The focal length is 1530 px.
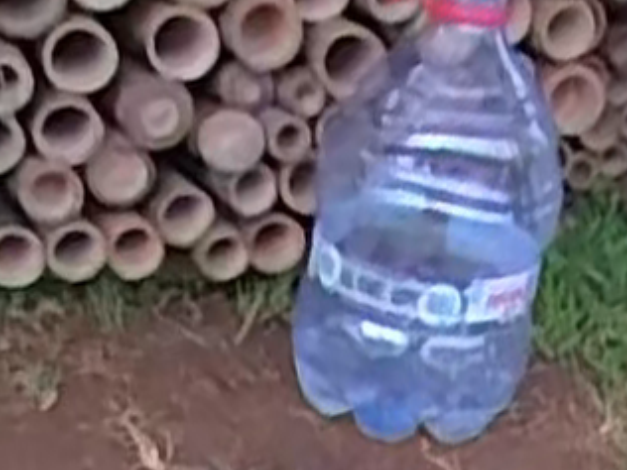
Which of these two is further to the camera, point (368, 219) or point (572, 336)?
point (572, 336)

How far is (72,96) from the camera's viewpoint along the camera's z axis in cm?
172.4

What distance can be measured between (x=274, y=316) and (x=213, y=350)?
0.491ft

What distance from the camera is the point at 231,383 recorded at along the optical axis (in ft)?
5.520

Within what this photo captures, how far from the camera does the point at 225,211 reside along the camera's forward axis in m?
1.757

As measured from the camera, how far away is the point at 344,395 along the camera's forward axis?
1690 mm

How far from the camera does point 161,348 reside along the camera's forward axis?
1.721m

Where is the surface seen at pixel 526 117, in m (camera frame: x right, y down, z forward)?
(0.217, -0.119, 1.555)

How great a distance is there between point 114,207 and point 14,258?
127mm

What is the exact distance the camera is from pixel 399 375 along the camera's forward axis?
1.696 meters

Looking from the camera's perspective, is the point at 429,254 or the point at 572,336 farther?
the point at 572,336

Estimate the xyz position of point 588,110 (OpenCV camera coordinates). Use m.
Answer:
(0.361, -0.164, 2.010)

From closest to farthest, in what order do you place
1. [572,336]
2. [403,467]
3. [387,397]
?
1. [403,467]
2. [387,397]
3. [572,336]

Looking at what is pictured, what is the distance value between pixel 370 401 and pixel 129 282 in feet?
1.055

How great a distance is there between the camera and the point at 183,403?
1614 millimetres

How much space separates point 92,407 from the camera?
1566 mm

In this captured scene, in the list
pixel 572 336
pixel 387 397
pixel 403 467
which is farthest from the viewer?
pixel 572 336

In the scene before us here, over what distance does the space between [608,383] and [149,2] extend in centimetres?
69.8

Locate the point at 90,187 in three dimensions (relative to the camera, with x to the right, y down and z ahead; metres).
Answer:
(-0.253, -0.053, 1.754)

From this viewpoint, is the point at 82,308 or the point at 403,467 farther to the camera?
the point at 82,308

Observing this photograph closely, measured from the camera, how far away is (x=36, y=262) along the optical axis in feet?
5.770

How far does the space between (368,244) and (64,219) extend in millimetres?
350

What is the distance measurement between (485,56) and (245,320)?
0.452m
